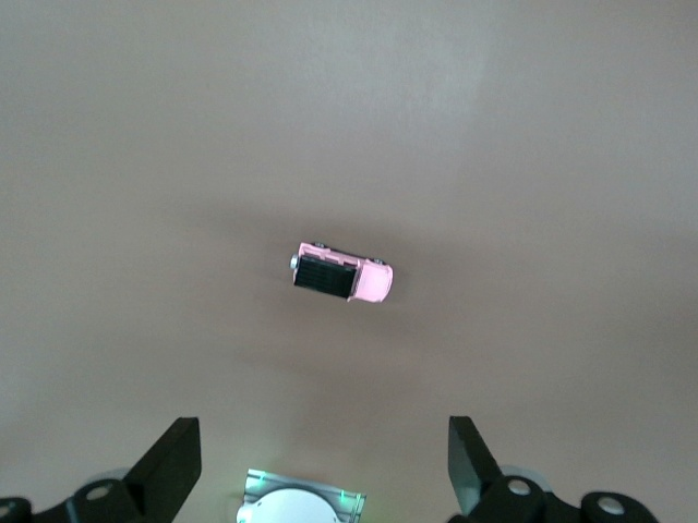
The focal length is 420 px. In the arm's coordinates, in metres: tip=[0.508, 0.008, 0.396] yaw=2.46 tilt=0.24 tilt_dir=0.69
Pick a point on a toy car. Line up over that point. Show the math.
Toy car: pixel (323, 269)
Where the gripper would land: (358, 213)
Gap right in the image ≈ -0.042 m
Gap up in the image ≈ -0.057 m
Image right, in the arm's axes = (cos(yaw), sin(yaw)) = (cos(2.46), sin(2.46)) = (-0.777, 0.630)
Image up, in the arm's axes = (-sin(yaw), cos(yaw)) = (-0.630, -0.777)
Move = gap right × image right + gap up × image up = -0.042 × (-0.777, 0.630) + (-0.057) × (-0.630, -0.777) = (0.069, 0.018) m
Goal = tip + move = (0.508, 0.008) + (0.069, 0.018) = (0.577, 0.026) m
Length of the move = √(0.069² + 0.018²) = 0.071 m
Lined up to begin with (within 0.02 m)? 0.071 ≥ 0.02, so no
